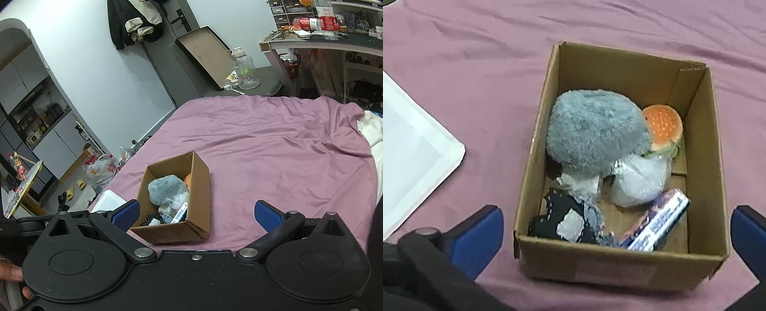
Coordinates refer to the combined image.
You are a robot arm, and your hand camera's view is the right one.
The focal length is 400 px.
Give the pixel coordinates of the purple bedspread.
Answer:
(649, 1)

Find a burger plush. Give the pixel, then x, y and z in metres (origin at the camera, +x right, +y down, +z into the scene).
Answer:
(664, 126), at (0.088, -0.028, 0.383)

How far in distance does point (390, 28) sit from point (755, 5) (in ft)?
1.894

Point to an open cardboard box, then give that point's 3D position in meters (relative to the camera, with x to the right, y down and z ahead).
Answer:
(705,144), at (0.116, -0.008, 0.339)

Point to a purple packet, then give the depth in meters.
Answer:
(658, 227), 0.303 meters

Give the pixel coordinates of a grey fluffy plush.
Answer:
(594, 131)

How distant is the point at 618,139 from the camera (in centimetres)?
33.1

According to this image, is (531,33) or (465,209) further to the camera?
(531,33)

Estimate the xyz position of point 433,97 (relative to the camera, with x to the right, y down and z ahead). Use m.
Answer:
(-0.165, -0.065, 0.438)

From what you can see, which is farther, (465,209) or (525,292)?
(465,209)

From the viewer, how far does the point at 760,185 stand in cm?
40.1

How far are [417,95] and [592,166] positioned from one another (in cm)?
23.5

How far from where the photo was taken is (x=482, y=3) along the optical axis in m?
0.530

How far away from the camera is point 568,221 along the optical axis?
30.7 cm

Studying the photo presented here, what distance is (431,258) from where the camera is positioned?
8.5cm

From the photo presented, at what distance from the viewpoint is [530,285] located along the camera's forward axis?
0.327m

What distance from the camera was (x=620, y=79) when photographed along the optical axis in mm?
384

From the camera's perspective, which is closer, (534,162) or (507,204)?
(534,162)

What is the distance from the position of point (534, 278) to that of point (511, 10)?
36.7 cm

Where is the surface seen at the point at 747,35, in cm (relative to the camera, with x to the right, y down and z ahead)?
(26.1, -18.0, 54.0)

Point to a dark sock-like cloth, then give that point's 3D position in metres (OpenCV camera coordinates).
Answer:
(564, 222), at (-0.008, 0.052, 0.307)

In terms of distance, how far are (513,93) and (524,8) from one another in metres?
0.157

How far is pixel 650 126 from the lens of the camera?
374mm
